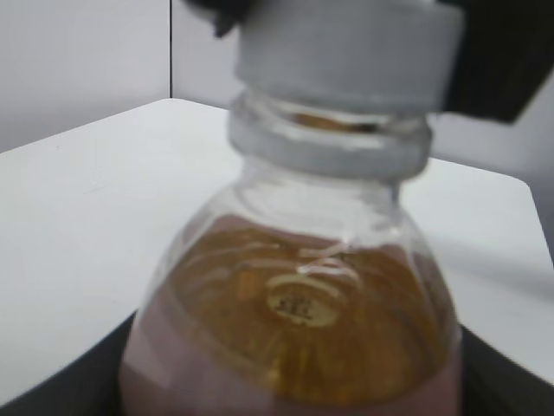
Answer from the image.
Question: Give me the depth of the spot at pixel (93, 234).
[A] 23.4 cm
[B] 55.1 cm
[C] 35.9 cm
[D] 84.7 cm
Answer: [C]

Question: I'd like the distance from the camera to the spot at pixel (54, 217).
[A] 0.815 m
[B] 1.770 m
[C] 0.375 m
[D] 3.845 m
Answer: [C]

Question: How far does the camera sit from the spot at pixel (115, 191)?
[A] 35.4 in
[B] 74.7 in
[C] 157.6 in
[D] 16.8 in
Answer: [D]

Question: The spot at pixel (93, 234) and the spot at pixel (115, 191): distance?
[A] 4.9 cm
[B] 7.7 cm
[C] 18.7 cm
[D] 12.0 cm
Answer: [B]

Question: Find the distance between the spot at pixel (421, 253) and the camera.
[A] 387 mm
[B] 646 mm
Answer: [A]

